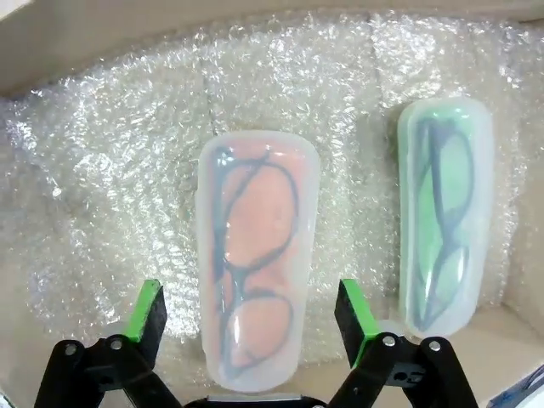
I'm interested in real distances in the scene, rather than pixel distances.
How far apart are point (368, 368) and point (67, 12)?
0.157 metres

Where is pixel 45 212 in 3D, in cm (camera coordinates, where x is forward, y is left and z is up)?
(15.2, 13.8, -0.1)

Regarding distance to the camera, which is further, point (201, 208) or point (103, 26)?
point (201, 208)

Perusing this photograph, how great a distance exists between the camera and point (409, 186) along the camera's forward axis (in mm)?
158

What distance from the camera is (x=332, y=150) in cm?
16.8

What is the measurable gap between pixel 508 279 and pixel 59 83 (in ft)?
1.157

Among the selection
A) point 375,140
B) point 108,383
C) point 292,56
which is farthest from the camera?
point 375,140

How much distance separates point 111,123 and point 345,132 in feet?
0.433

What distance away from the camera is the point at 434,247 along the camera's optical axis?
0.163 m

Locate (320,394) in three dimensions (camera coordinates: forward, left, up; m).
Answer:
(0.190, -0.034, -0.131)

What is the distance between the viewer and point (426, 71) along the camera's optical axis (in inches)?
6.09

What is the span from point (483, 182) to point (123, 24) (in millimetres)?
210

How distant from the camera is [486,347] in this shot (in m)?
0.182

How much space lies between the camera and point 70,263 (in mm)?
165

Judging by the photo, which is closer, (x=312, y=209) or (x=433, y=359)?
(x=433, y=359)

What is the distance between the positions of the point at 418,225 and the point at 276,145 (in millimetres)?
92

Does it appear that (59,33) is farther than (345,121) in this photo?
No

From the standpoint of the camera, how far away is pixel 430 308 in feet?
0.587

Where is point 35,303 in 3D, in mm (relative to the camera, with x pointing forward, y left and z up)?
(186, 189, -74)

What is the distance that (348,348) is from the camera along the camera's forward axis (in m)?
0.121

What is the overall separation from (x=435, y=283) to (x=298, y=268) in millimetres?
89

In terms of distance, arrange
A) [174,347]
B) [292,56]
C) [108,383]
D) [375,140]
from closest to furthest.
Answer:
[108,383] < [292,56] < [375,140] < [174,347]

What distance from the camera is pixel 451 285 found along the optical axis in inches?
6.85
